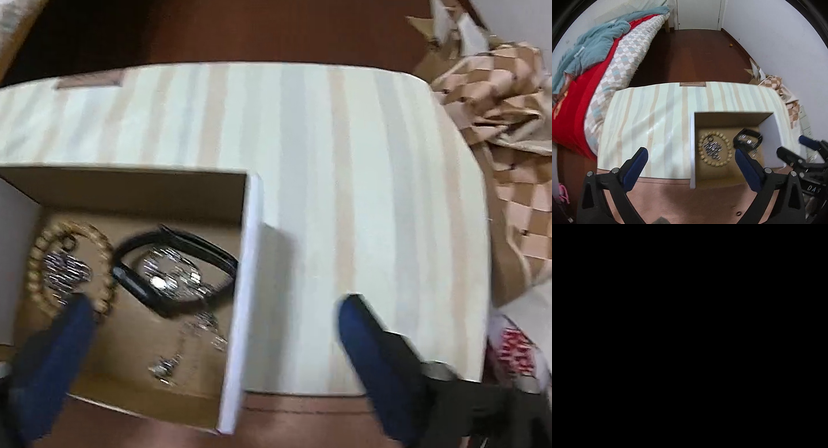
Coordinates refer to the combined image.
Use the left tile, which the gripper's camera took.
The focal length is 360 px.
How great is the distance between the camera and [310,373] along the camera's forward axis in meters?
0.203

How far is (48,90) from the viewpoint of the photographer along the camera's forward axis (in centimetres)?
27.3

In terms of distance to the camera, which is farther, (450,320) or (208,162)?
(208,162)

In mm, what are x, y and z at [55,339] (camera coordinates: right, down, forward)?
(-57, 32, 77)

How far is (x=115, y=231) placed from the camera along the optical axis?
229mm

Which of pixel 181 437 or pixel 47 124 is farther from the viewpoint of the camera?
pixel 47 124

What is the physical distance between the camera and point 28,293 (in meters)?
0.212

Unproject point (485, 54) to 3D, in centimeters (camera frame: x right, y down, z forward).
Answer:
(39.7, -29.1, 51.2)

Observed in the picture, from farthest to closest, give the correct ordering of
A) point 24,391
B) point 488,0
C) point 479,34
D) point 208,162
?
point 488,0
point 479,34
point 208,162
point 24,391

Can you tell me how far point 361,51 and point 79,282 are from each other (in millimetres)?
912

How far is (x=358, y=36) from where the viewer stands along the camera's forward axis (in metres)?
0.893

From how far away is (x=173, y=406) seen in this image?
16.1cm

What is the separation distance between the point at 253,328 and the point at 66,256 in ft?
0.459

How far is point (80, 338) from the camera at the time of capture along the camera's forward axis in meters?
0.089

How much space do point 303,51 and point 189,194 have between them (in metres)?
0.816

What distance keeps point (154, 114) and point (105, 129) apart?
43 mm

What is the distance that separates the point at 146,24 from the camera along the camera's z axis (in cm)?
91.5
